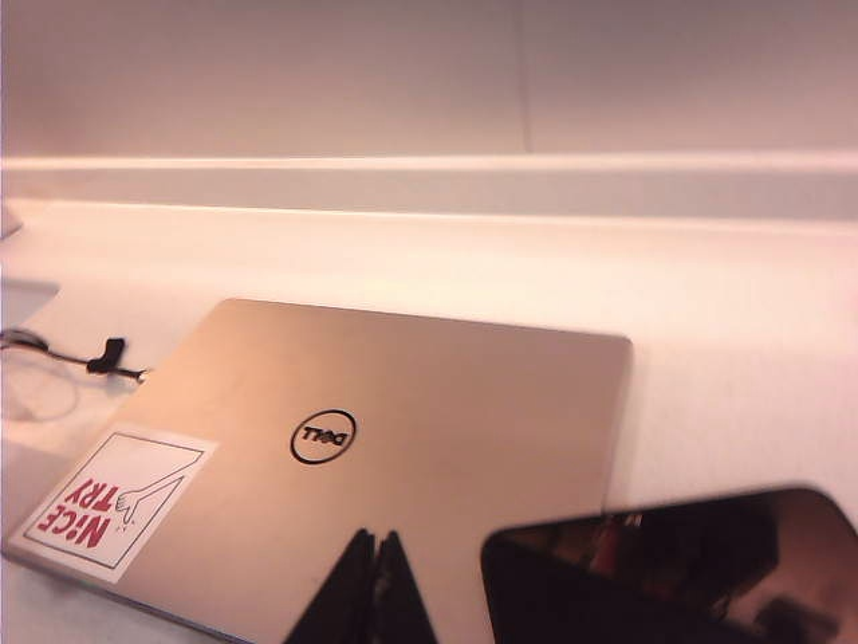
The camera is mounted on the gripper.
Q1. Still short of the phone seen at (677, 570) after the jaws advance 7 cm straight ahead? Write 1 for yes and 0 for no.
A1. 1

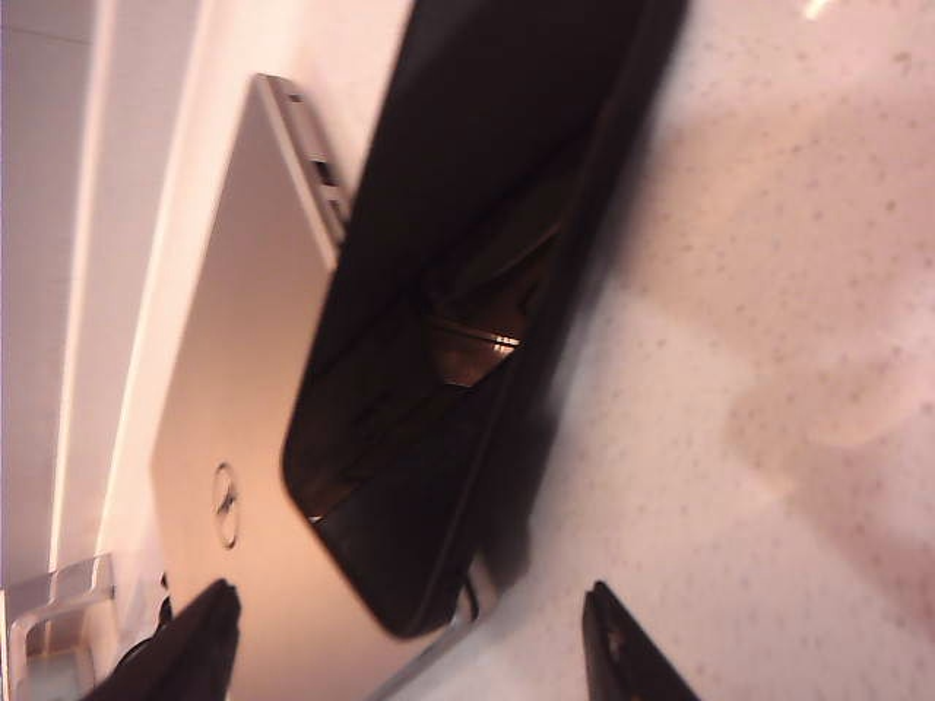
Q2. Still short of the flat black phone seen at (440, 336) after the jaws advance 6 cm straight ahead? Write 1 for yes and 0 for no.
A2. 1

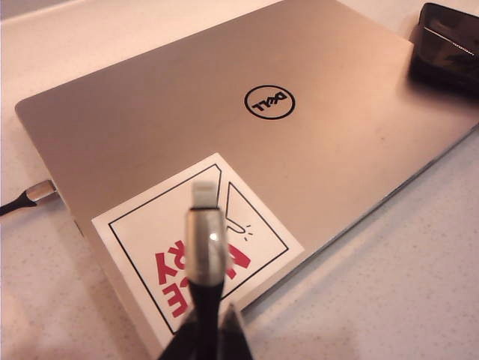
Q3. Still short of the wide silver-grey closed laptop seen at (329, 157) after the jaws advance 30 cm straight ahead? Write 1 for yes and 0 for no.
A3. 0

